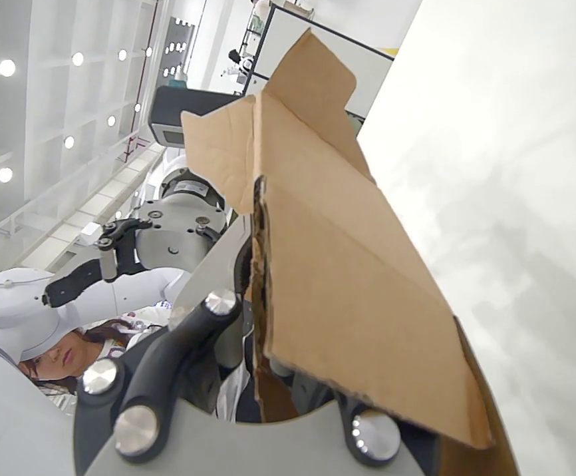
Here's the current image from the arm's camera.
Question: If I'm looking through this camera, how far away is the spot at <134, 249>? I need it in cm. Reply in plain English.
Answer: Measured from the camera, the spot at <134, 249> is 23.7 cm away.

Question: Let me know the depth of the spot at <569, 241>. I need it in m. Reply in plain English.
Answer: The distance from the camera to the spot at <569, 241> is 0.216 m.

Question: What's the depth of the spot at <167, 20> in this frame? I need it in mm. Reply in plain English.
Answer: The spot at <167, 20> sits 5455 mm from the camera.

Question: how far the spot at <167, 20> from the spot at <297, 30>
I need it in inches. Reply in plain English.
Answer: The distance from the spot at <167, 20> to the spot at <297, 30> is 221.7 in.

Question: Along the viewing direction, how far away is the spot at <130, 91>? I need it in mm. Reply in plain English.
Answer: The estimated depth of the spot at <130, 91> from the camera is 5891 mm.

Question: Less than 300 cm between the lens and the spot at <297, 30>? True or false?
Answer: True

